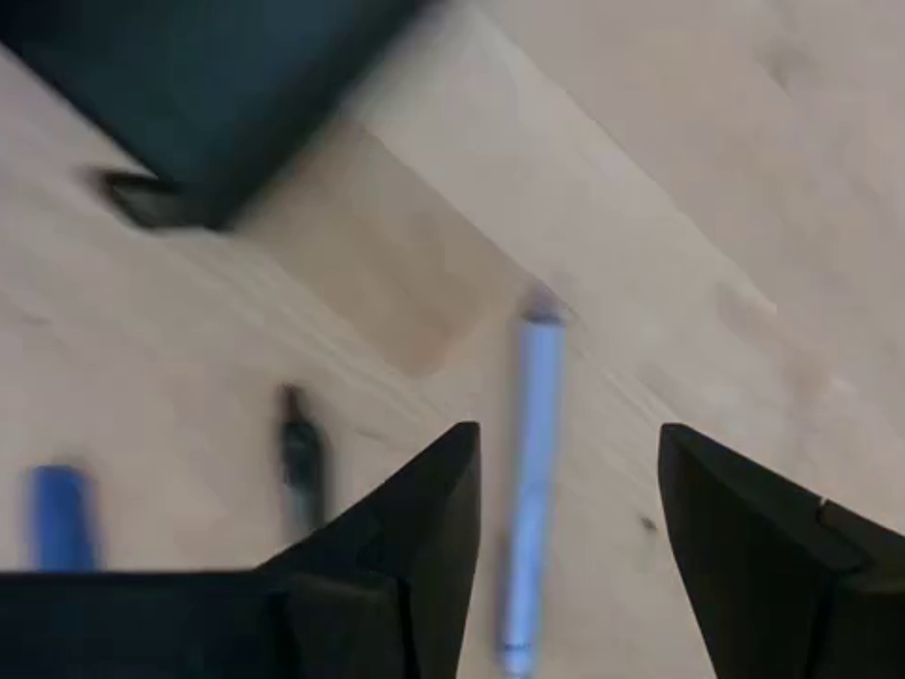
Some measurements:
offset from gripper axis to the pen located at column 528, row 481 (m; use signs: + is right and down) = (-0.004, 0.060)
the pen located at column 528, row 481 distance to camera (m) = 0.204
